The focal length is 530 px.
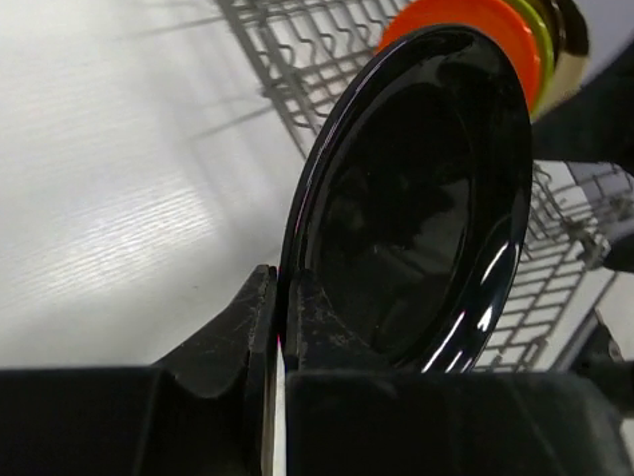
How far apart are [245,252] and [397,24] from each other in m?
0.260

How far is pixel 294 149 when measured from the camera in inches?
16.98

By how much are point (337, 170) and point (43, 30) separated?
278mm

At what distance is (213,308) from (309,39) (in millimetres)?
264

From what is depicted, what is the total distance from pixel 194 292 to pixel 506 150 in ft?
0.713

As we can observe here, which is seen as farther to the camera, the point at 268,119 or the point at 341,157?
the point at 268,119

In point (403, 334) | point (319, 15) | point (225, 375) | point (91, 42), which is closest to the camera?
point (225, 375)

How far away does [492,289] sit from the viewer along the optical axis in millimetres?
219

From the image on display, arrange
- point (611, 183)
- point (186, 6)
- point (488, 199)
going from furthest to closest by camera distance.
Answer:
point (611, 183) > point (186, 6) > point (488, 199)

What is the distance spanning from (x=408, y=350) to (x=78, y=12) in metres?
0.312

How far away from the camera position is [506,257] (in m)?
0.224

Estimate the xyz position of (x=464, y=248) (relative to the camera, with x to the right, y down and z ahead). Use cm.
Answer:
(6.0, 0.4, 21.6)

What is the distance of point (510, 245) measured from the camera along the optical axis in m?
0.225

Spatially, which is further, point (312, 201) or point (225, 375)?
point (312, 201)

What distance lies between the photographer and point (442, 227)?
0.658 feet

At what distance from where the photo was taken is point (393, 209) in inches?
6.91

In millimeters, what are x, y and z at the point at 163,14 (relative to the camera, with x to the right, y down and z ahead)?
(-116, -169, 384)

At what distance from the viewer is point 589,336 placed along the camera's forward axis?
2.130 feet

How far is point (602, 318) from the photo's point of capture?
26.81 inches

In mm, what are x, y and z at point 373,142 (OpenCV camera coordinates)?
(17, -29, 158)

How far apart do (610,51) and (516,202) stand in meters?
0.645

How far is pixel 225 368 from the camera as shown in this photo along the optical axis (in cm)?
7.9
